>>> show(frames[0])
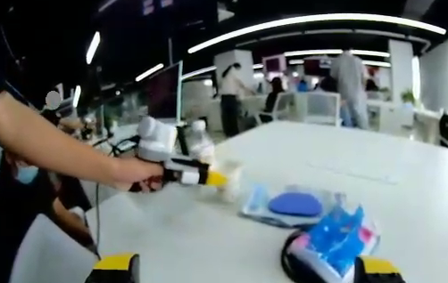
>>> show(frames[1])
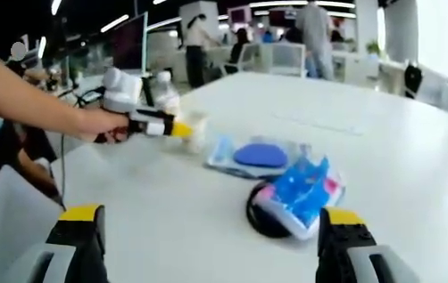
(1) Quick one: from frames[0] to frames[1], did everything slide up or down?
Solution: up
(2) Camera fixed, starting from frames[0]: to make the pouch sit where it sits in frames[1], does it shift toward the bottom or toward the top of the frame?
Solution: toward the top
